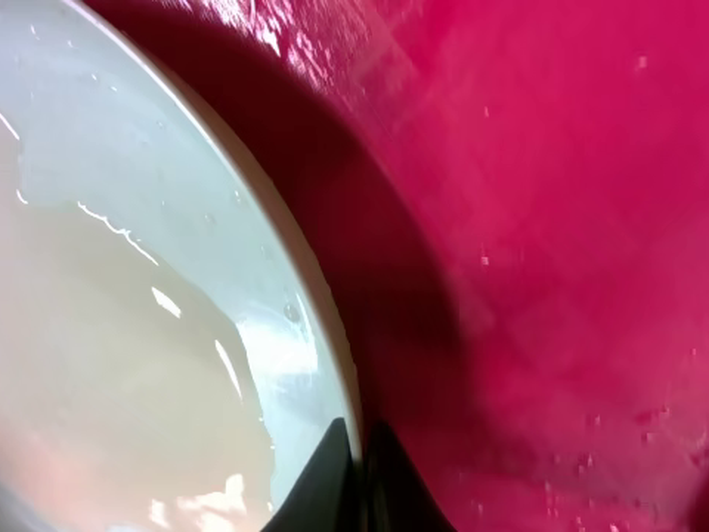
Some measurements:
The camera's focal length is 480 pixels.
[request] Seen from the camera, which is farther off, pixel [34, 370] or pixel [603, 206]?
[reply] pixel [34, 370]
[request] Camera distance of pixel [84, 118]?
[reply] ~0.094 metres
[request] Pixel [550, 314] is how far from the camera?
[reply] ~0.079 metres
[request] I need the actual distance from pixel [84, 118] to pixel [683, 240], not the on-screen one.
[reply] ~0.107 metres
[request] i need the depth for pixel [272, 324]
[reply] ~0.093 metres
[request] Determine whether pixel [683, 240] is located at a distance greater than 0.03 metres from the camera.
[reply] yes
[request] Give the depth of pixel [273, 77] relative to the camera.
[reply] ~0.084 metres
